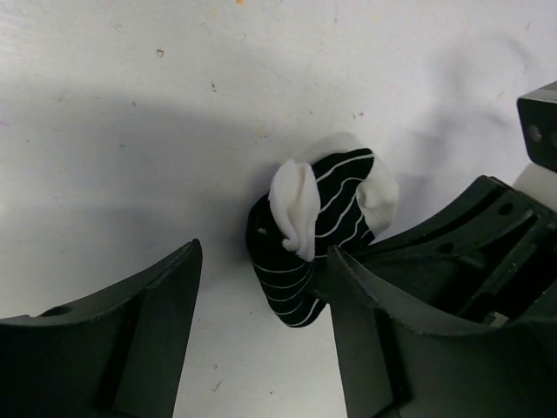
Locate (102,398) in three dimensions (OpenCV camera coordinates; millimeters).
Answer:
(-37, 40, 71)

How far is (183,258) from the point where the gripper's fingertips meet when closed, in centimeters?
3.9

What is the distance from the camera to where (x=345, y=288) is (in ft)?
0.355

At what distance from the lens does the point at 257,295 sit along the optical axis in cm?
20.0

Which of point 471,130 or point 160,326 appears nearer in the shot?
point 160,326

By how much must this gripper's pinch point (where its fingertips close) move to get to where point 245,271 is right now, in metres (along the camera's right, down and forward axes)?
(-0.012, 0.016, 0.041)

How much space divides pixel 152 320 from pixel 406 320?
0.214 feet

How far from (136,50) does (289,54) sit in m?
0.074

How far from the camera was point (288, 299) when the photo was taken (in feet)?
0.619

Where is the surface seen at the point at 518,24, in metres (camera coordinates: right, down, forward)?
(0.206, -0.159, 0.288)

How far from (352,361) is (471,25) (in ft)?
0.872

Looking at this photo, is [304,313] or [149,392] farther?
[304,313]

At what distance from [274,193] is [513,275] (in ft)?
0.406

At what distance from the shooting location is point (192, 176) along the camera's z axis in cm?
15.7

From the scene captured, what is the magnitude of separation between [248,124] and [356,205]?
0.085 metres

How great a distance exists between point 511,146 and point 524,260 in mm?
238

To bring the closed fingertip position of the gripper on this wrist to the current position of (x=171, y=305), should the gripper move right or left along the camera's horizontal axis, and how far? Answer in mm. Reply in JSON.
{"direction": "left", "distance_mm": 28}

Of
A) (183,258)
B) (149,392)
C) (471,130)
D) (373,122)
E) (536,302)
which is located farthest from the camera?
(471,130)

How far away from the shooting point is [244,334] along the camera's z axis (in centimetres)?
20.3

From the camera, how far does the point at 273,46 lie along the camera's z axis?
163 mm

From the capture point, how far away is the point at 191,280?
0.429 feet

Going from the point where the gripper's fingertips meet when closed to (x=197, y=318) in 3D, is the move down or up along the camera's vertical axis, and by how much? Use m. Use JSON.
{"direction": "down", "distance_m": 0.039}

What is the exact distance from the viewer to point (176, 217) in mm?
158

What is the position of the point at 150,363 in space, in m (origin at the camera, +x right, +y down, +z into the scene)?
(-0.034, 0.041, 0.092)

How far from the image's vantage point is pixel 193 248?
0.449 feet

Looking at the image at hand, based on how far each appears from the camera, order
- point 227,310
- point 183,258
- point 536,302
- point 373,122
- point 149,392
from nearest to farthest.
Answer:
point 149,392 < point 183,258 < point 536,302 < point 227,310 < point 373,122

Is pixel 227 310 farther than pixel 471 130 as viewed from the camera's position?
No
